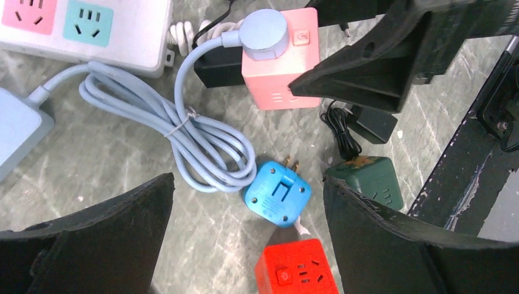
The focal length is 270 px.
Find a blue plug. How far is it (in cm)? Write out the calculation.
Position in the image: (276, 196)
Opposite edges: (264, 217), (292, 169)
Span in the image = sqrt((292 - 264)^2 + (217 - 169)^2) = 56 px
True span: about 5.8 cm
Distance from the camera = focal length * true span / span in the image = 270 * 5.8 / 56 = 28.0 cm
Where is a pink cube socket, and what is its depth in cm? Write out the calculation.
Position in the image: (269, 75)
Opposite edges: (242, 61), (318, 57)
Span in the image = sqrt((318 - 242)^2 + (61 - 57)^2) = 76 px
True span: about 5.7 cm
Distance from the camera = focal length * true span / span in the image = 270 * 5.7 / 76 = 20.2 cm
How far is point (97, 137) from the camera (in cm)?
25.0
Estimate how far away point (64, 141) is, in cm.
24.3
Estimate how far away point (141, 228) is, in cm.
10.7
